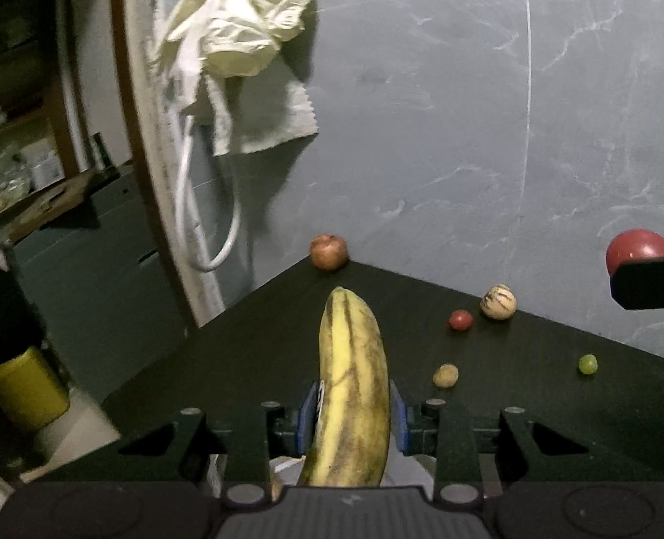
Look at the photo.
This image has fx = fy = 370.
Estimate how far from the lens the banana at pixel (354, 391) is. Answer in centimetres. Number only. 13.4
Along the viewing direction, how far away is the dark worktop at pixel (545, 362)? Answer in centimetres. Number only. 40.3
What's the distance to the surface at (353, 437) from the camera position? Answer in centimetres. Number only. 12.1
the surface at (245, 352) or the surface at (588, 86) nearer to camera surface at (588, 86)
